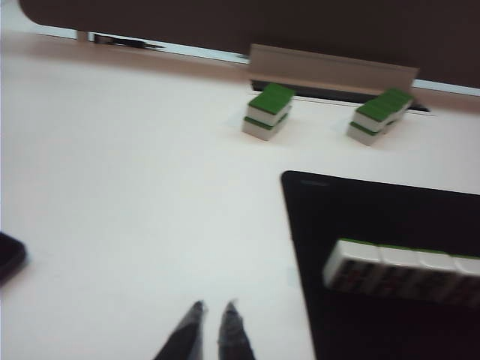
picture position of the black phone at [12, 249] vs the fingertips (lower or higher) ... higher
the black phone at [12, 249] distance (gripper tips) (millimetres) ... 238
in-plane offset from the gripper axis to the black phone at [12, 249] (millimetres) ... 171 to the left / 93 down
